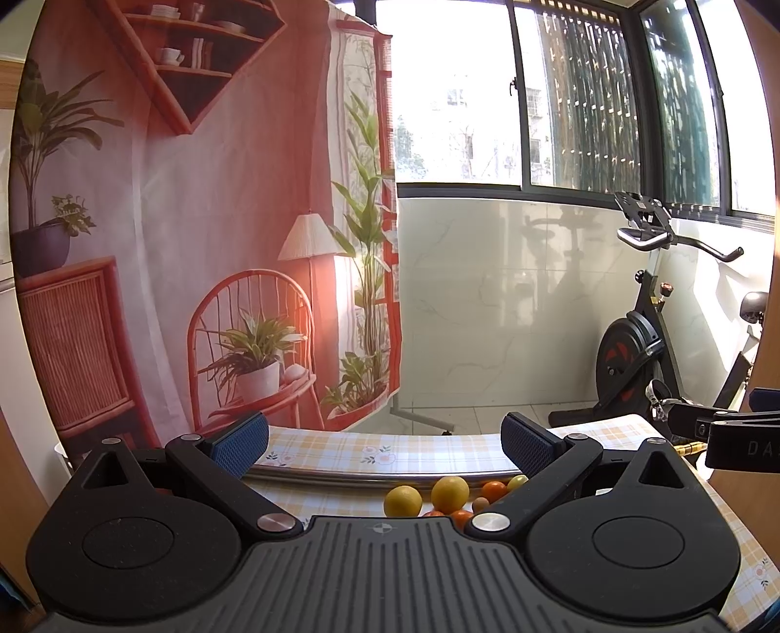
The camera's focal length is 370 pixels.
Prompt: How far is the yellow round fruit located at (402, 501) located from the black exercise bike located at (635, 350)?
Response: approximately 1.187 m

